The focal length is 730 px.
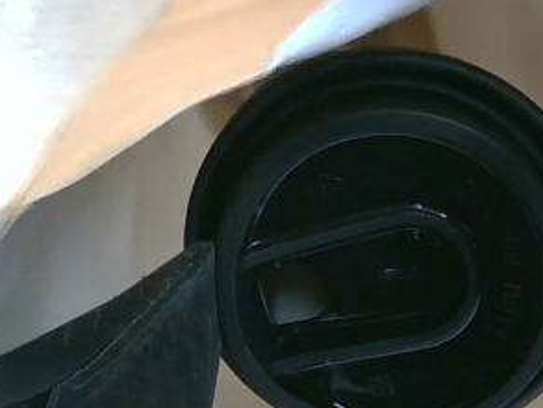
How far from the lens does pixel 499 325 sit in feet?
0.451

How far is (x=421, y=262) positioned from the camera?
140 millimetres

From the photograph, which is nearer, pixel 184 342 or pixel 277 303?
pixel 184 342

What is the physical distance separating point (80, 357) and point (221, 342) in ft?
0.161

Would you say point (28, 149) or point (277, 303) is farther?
point (28, 149)

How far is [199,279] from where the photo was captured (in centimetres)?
12.7

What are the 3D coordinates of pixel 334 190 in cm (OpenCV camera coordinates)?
(1.2, -0.3, 14.0)

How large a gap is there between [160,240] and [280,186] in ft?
0.698

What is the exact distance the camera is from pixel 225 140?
14.1 centimetres

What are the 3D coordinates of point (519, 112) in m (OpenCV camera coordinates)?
(0.047, -0.017, 0.132)

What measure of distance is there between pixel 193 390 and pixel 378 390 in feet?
0.139

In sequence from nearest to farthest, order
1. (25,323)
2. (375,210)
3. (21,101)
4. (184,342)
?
(184,342) → (375,210) → (21,101) → (25,323)

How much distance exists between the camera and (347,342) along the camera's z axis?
14.1cm

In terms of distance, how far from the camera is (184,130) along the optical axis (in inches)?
12.88

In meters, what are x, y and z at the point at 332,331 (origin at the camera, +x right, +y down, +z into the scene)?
(0.012, 0.025, 0.144)

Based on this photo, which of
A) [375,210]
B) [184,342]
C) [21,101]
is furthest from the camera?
[21,101]

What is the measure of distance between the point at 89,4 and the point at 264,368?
0.747 ft

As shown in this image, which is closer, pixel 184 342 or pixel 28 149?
pixel 184 342

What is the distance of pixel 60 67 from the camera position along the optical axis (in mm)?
329

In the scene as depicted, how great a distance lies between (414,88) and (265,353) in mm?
58

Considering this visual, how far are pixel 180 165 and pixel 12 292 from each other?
0.094 metres

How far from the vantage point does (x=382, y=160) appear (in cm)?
13.7

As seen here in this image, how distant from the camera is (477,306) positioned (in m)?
0.138
